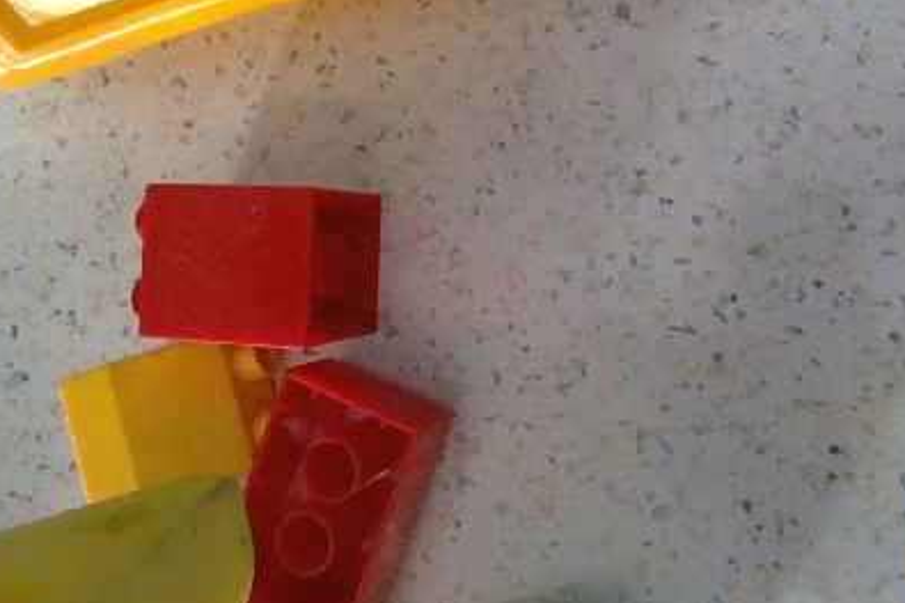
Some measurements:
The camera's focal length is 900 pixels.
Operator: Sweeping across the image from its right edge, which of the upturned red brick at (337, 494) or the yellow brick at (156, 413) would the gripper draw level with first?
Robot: The upturned red brick
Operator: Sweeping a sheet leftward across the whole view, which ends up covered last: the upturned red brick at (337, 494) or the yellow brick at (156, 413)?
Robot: The yellow brick
